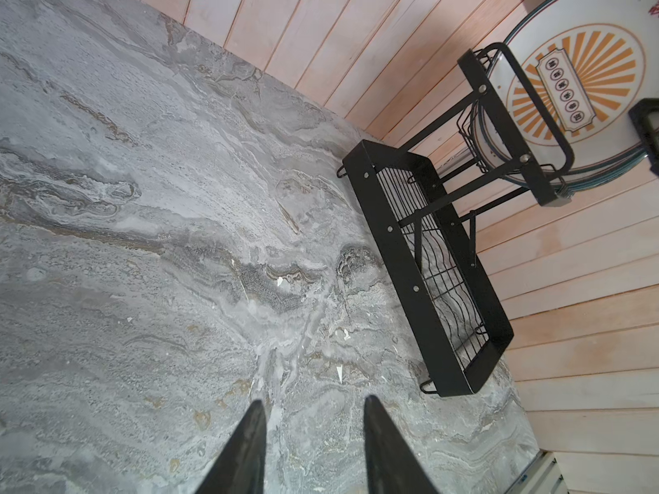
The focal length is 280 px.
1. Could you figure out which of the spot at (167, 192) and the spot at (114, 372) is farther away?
the spot at (167, 192)
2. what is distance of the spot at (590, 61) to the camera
32.2 cm
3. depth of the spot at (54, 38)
27.7 cm
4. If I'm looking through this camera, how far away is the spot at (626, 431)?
58.6 cm
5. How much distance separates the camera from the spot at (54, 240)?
21.3 cm
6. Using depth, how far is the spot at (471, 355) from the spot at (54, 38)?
74.0 cm
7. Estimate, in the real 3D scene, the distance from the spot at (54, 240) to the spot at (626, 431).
97.4 cm
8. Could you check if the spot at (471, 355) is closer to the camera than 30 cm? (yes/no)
no
